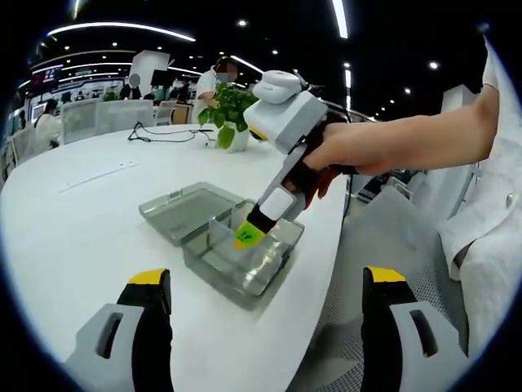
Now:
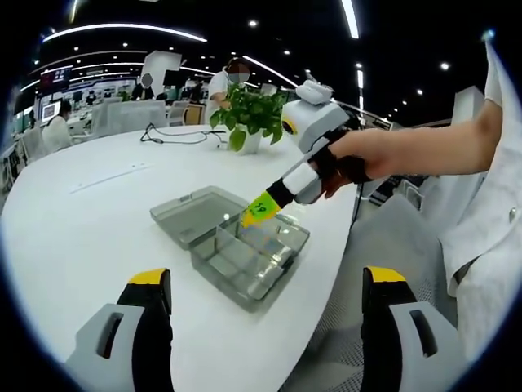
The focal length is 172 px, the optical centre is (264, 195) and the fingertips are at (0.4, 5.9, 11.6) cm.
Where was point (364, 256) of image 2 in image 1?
[358, 250]
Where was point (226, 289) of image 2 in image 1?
[222, 286]
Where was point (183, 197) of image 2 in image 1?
[172, 193]
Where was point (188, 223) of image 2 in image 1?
[178, 219]
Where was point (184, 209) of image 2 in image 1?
[175, 205]
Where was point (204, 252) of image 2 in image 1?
[197, 249]
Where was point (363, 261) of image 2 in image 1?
[358, 255]
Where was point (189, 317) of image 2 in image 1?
[185, 317]
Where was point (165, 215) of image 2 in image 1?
[156, 211]
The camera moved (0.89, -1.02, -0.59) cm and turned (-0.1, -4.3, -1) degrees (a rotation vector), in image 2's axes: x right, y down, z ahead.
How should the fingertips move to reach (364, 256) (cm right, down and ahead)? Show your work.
Match in image 1: (358, 250)
Lens distortion: too large to triangulate
Estimated depth ≈ 26.1 cm
Right of the camera ≈ 18.1 cm
Down from the camera ≈ 11.2 cm
From the fingertips = (right, down, depth) − fingertips = (18.1, 11.2, 26.1) − (0.4, 5.9, 11.6) = (17.7, 5.3, 14.5) cm
Would closing now pinch that exact spot? no
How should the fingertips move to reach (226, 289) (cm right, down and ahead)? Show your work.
Match in image 1: (222, 286)
Lens distortion: too large to triangulate
Estimated depth ≈ 19.7 cm
Right of the camera ≈ -5.1 cm
Down from the camera ≈ 12.4 cm
From the fingertips = (right, down, depth) − fingertips = (-5.1, 12.4, 19.7) − (0.4, 5.9, 11.6) = (-5.5, 6.5, 8.1) cm
Would closing now pinch that exact spot? no
